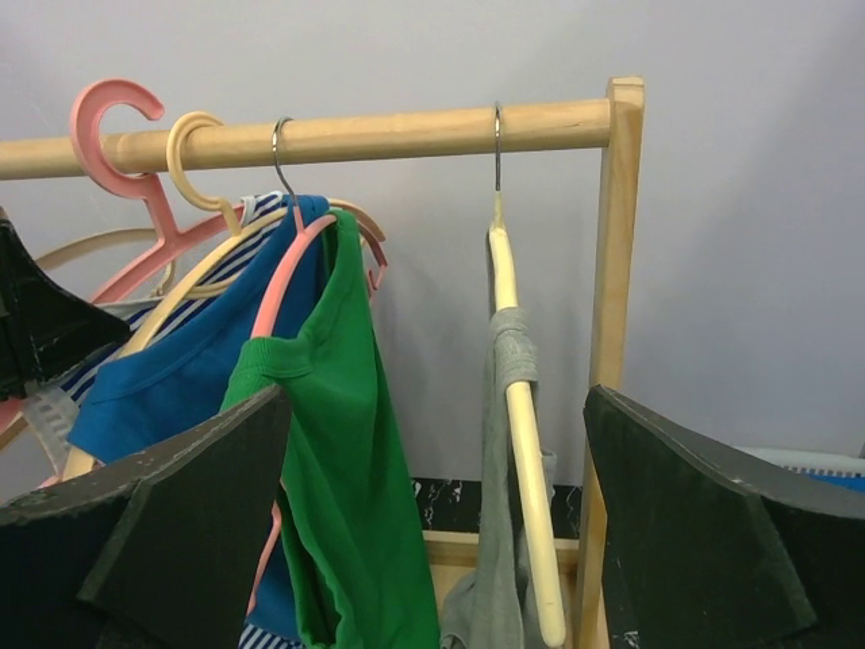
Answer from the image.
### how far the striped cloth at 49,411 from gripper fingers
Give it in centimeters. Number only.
28.3

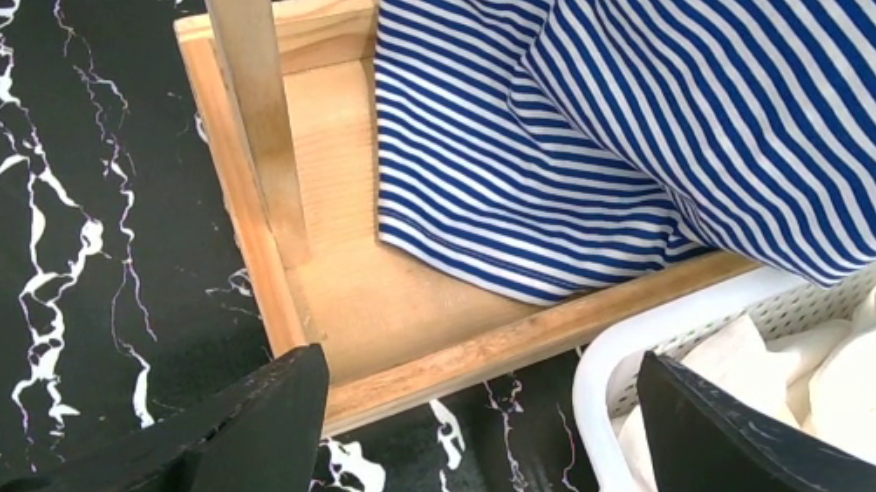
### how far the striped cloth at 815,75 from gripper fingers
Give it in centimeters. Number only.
16.5

